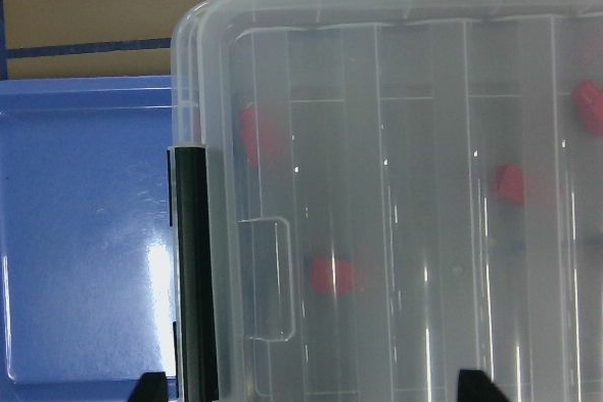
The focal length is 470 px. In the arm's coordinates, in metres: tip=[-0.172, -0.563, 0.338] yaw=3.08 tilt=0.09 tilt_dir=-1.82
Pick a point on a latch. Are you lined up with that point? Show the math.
Latch: at (194, 275)
Going straight down, the gripper lands at: (285, 254)
Error right in the picture ~ -0.066 m
Error up in the picture ~ 0.009 m, ignoring height (the point only appears below the landing spot because of the viewpoint)
Picture right, in the arm's axes = (cos(yaw), sin(yaw)) = (cos(3.08), sin(3.08)) = (-0.998, 0.062)
Picture up, in the arm's axes = (-sin(yaw), cos(yaw)) = (-0.062, -0.998)
Move = error right * picture right + error up * picture up = -0.066 * (-0.998, 0.062) + 0.009 * (-0.062, -0.998) = (0.065, -0.013) m
Target = tip + move = (-0.172, -0.563) + (0.065, -0.013) = (-0.107, -0.576) m
Length of the move = sqrt(0.065**2 + (-0.013)**2) = 0.066 m
Lined up (within 0.02 m)? 0.066 >= 0.02, so no
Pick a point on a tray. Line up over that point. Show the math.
Tray: at (72, 256)
Going straight down, the gripper lands at: (285, 254)
Error right in the picture ~ -0.220 m
Error up in the picture ~ 0.001 m
Picture right, in the arm's axes = (cos(yaw), sin(yaw)) = (cos(3.08), sin(3.08)) = (-0.998, 0.062)
Picture up, in the arm's axes = (-sin(yaw), cos(yaw)) = (-0.062, -0.998)
Move = error right * picture right + error up * picture up = -0.220 * (-0.998, 0.062) + 0.001 * (-0.062, -0.998) = (0.219, -0.015) m
Target = tip + move = (-0.172, -0.563) + (0.219, -0.015) = (0.047, -0.578) m
Length of the move = sqrt(0.219**2 + (-0.015)**2) = 0.220 m
Lined up already (within 0.02 m)? 0.220 >= 0.02, so no
